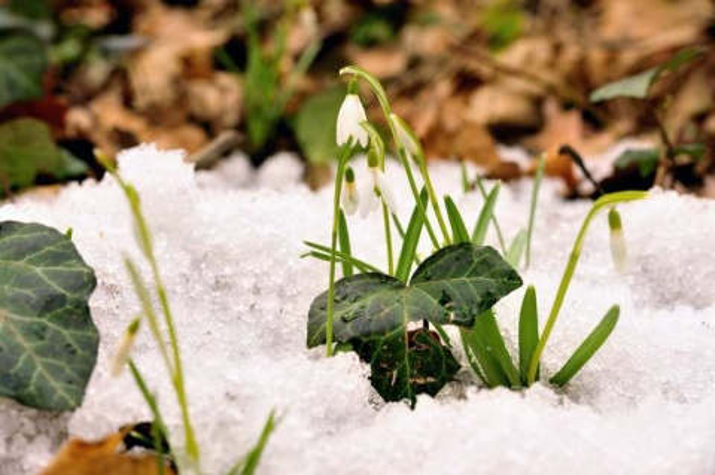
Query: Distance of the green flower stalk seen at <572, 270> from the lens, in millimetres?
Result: 370 mm
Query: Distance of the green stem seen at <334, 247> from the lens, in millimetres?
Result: 387 mm
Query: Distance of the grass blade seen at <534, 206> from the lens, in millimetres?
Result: 507 mm
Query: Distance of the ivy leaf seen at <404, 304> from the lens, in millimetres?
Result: 388 mm
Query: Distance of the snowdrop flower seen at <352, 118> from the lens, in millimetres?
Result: 384 mm
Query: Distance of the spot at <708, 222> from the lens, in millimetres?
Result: 513 mm
